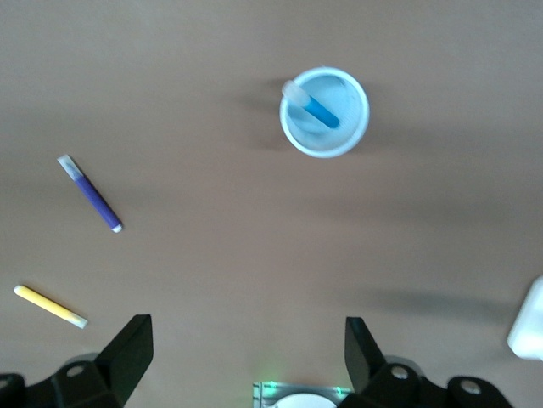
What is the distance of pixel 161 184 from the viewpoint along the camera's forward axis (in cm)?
48.5

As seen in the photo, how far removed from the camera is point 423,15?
38.0 centimetres

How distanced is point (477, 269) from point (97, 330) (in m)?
0.68

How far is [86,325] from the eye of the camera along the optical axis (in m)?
0.61

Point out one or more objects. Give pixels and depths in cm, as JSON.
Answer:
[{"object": "purple pen", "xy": [94, 198], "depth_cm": 48.8}, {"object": "cup", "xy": [339, 140], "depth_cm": 38.5}, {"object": "marker", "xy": [318, 110], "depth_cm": 36.4}, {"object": "yellow pen", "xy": [50, 307], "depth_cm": 58.3}]

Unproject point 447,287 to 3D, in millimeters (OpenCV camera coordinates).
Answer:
(285, 135, 534)

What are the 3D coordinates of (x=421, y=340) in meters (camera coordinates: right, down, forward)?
(0.264, 0.241, 0.582)

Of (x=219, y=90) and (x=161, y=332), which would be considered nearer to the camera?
(x=219, y=90)

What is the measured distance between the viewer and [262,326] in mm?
588

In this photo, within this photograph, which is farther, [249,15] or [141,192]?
[141,192]

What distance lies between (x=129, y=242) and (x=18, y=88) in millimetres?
260

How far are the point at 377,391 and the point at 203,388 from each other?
67.8 cm

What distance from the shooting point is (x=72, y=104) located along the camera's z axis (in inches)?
17.47

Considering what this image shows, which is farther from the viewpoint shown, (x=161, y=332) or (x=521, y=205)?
(x=161, y=332)

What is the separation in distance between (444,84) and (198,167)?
0.34m

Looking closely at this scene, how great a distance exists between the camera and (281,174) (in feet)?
1.54

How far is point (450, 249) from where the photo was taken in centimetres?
50.5

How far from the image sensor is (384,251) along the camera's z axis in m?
0.51
